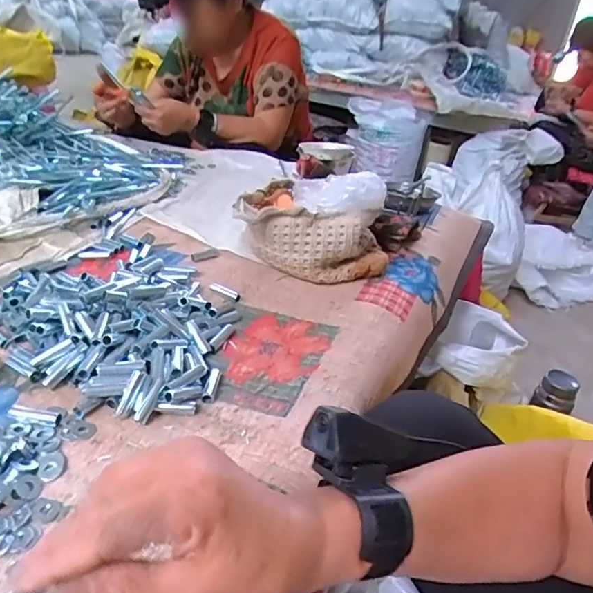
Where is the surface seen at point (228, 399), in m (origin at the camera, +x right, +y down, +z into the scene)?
(-0.065, 0.098, 0.472)

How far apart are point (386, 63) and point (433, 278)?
2.191 meters

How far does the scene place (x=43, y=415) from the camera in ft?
1.389

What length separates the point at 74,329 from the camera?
506 millimetres

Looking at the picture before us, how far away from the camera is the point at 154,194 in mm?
890

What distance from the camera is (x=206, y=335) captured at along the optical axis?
54.5 centimetres

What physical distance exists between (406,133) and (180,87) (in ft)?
4.368

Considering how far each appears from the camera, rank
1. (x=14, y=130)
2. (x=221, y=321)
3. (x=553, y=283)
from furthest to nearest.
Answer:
(x=553, y=283) → (x=14, y=130) → (x=221, y=321)

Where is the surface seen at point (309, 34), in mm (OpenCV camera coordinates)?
(67, -1365, 2565)

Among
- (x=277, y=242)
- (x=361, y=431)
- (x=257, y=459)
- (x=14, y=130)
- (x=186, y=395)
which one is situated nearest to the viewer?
(x=361, y=431)

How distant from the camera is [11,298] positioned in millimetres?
552

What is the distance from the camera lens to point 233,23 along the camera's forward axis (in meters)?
1.178

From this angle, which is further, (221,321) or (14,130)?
(14,130)

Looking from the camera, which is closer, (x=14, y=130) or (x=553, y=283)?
(x=14, y=130)

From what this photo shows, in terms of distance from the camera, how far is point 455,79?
2591 millimetres

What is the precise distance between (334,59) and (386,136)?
1.995ft

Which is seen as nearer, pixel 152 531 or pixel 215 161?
pixel 152 531

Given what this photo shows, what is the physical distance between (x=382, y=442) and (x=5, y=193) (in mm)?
746

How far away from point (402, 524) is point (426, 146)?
2370 millimetres

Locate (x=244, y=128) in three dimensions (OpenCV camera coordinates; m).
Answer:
(-0.129, -0.415, 1.220)

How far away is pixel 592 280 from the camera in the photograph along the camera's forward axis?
1914 mm

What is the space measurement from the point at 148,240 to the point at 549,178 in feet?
7.785

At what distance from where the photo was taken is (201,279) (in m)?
0.651
